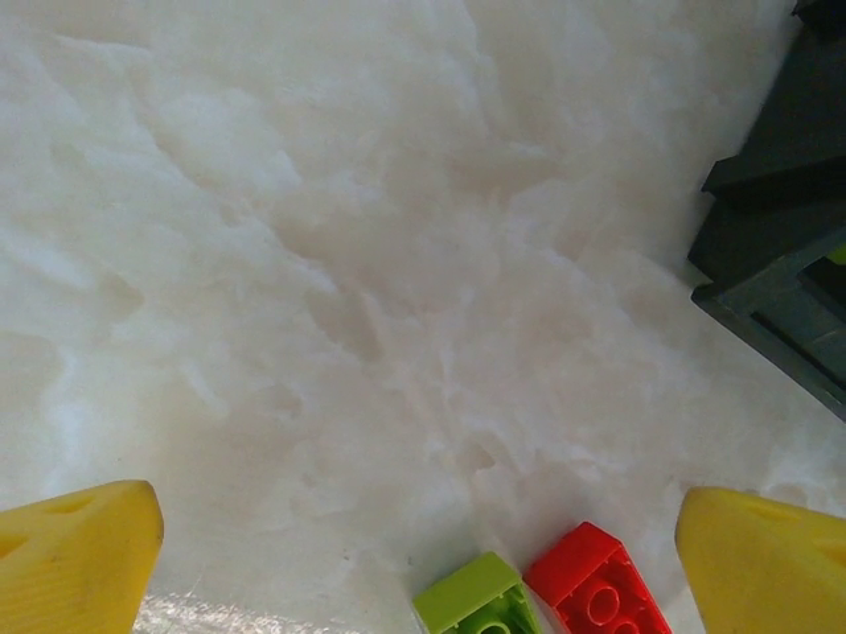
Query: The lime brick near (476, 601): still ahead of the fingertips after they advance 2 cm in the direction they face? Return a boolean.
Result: True
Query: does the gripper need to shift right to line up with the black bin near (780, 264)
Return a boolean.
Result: True
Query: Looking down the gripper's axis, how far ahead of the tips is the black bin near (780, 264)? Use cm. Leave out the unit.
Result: 8.0
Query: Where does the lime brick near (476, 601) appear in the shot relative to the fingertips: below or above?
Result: Below
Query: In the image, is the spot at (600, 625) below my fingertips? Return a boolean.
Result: True
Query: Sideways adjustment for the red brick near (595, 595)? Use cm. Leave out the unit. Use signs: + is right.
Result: 6.0
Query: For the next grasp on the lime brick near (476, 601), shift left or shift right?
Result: right
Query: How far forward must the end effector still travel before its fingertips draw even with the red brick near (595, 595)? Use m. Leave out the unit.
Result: 0.046
